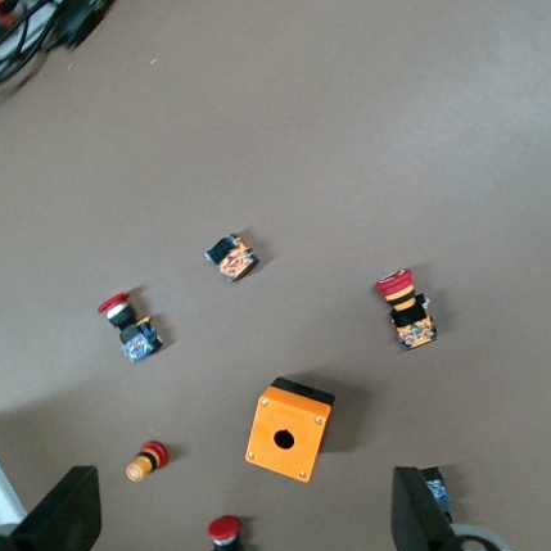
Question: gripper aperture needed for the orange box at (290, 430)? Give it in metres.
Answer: Measured across, the orange box at (290, 430) comes to 0.075 metres.

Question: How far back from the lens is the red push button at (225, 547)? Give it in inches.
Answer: Along the camera's viewing axis, the red push button at (225, 547) is 23.8 inches out.

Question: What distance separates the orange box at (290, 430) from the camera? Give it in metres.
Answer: The distance between the lens and the orange box at (290, 430) is 0.506 metres.

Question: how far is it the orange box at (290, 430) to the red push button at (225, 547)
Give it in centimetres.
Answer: Measured in 3D, the distance from the orange box at (290, 430) to the red push button at (225, 547) is 20.9 centimetres.

